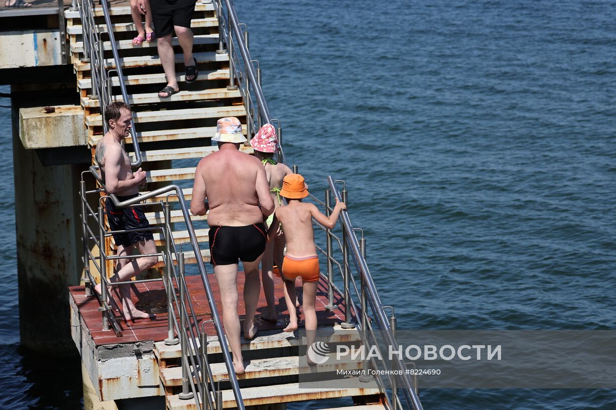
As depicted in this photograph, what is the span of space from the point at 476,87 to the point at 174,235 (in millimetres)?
41917

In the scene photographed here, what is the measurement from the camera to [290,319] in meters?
16.7

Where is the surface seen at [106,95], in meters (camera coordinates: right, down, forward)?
(-2.08, -1.13, 21.49)

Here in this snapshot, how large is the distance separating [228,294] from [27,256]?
58.1 feet

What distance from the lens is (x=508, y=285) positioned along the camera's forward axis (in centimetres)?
3889

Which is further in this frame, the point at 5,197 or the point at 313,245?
the point at 5,197

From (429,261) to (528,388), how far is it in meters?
8.80

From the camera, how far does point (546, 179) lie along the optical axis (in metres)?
48.4

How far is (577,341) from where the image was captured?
1381 inches

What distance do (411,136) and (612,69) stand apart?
10.7 meters

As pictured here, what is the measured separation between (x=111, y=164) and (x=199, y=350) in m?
2.26

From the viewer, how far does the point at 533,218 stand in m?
44.4

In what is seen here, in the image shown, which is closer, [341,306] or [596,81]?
[341,306]

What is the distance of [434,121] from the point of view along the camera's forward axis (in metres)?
56.4

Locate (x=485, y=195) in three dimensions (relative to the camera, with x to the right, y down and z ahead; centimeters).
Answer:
(401, -20, 4696)

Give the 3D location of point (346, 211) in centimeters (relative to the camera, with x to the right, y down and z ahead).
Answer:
(30, 5, 1625)

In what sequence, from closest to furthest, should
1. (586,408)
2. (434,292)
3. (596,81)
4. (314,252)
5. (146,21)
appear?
(314,252) < (146,21) < (586,408) < (434,292) < (596,81)

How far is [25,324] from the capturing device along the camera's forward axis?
34.3m

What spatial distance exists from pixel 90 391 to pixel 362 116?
3439 cm

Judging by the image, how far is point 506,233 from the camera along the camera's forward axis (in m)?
43.3

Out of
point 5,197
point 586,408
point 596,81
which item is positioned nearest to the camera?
point 586,408

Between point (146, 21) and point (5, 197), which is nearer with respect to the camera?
point (146, 21)

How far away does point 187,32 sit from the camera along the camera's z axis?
22403mm
